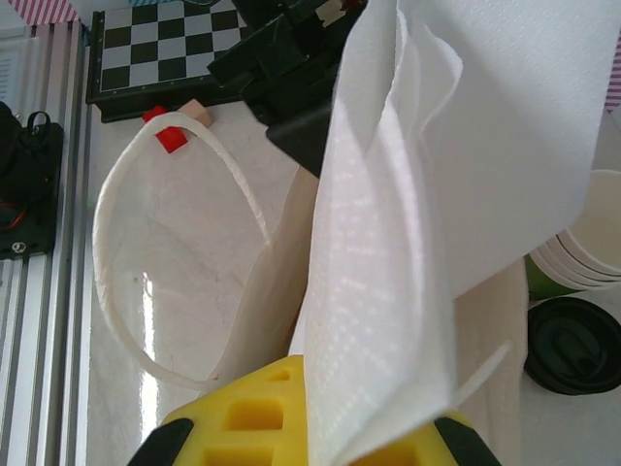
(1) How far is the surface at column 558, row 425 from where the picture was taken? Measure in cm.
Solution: 37.7 cm
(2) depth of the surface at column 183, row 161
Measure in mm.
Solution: 513 mm
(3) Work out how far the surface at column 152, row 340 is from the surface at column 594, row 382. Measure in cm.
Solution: 44.2 cm
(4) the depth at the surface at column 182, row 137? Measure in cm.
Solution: 51.6 cm
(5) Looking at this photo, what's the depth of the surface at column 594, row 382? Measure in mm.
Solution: 344 mm
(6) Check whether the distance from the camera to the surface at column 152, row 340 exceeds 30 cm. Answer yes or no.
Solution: yes
